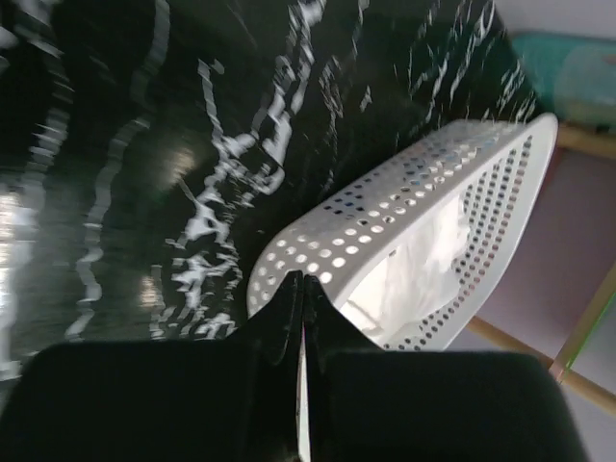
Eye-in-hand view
In the real scene, the spot at pixel (217, 106) and the spot at pixel (520, 141) are separated by 23cm, point to point.
Straight-line distance, the spot at pixel (271, 44) to the spot at pixel (53, 38): 10cm.
Going straight from the spot at pixel (39, 101) to the spot at pixel (75, 246) covers 7cm.
The range from the camera to the spot at pixel (75, 246) is 17cm.
In this photo, of the spot at pixel (217, 106) and the spot at pixel (39, 101), the more distant one is the spot at pixel (217, 106).
Comparing the spot at pixel (520, 141) and the spot at pixel (53, 38), the smaller distance from the camera belongs to the spot at pixel (53, 38).
Measured from the camera, the spot at pixel (141, 168) is 18cm away.
